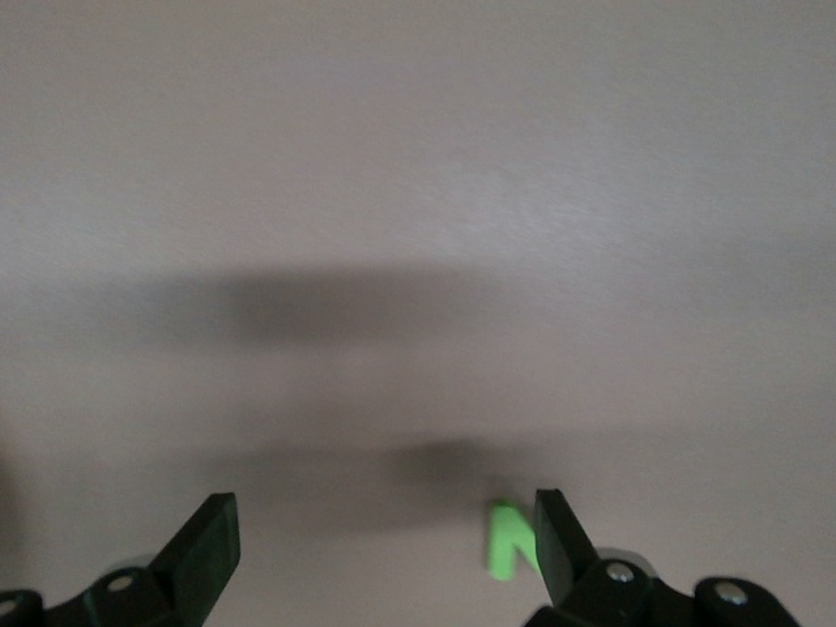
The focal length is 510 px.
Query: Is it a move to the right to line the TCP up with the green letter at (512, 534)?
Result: Yes
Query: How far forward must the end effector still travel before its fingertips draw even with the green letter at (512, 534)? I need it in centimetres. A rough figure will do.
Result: 3 cm
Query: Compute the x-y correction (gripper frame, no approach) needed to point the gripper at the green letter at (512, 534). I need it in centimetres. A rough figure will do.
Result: Right 5 cm, down 3 cm
